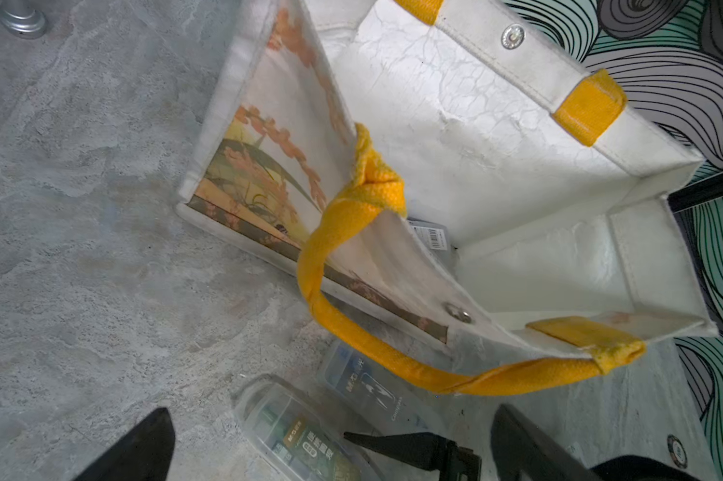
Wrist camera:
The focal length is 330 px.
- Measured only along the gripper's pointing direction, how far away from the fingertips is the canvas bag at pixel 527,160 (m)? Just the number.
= 0.19
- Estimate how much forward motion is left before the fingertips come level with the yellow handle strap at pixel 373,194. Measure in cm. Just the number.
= 5
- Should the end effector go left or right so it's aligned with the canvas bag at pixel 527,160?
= right
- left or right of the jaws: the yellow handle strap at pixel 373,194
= right
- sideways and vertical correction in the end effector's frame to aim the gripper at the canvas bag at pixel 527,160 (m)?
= right 0.15, up 0.02
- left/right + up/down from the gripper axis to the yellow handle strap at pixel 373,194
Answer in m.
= right 0.01, up 0.05
